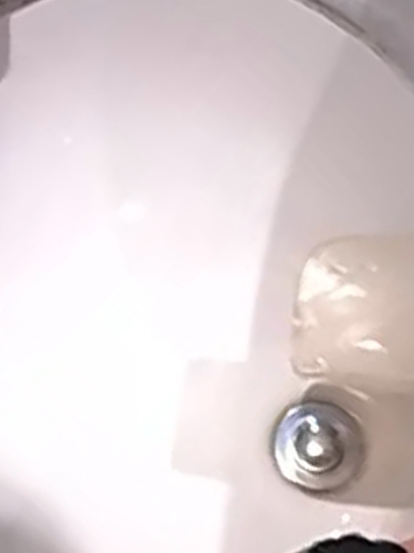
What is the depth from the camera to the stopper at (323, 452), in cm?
63.1
